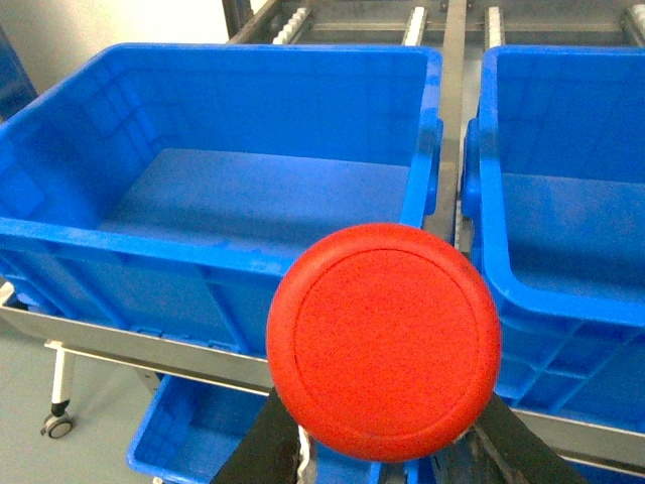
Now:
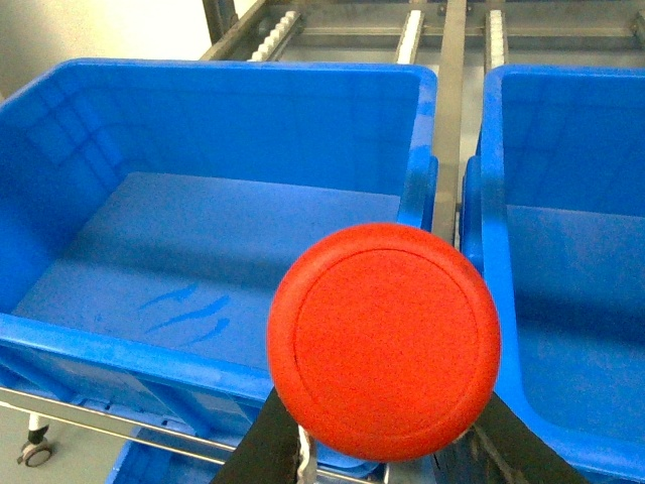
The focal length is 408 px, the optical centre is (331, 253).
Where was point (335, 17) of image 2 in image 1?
[343, 14]
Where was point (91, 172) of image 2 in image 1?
[131, 146]
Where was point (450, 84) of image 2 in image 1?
[452, 72]
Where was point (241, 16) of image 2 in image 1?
[256, 12]
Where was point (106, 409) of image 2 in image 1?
[159, 336]
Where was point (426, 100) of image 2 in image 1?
[433, 74]
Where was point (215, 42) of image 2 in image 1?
[232, 36]
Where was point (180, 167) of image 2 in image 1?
[210, 143]
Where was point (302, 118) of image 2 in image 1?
[323, 95]
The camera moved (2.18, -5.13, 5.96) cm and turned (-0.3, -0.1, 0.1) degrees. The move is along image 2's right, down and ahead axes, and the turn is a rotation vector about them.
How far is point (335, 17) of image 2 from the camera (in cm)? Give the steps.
Match in image 1: (343, 14)
Lens distortion: small
Without the rotation = (343, 14) rotated by (0.3, 0.1, -0.1) degrees = (343, 11)
Disparity in x = 343 − 335 = 8 px, too small to triangulate
Depth ≈ 95.1 cm
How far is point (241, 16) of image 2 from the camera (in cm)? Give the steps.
Match in image 1: (256, 12)
Lens distortion: small
Without the rotation = (256, 12) rotated by (0.3, 0.1, -0.1) degrees = (256, 9)
Disparity in x = 256 − 241 = 15 px
Pixels from centre = 256 − 331 = -75 px
Depth = (focal length × move right − pixels from centre × move ahead) / disparity = (408 × 2.18 − (-75) × 5.96) / 15 = (889.44 − (-447)) / 15 = 1336.44 / 15 = 89.1 cm
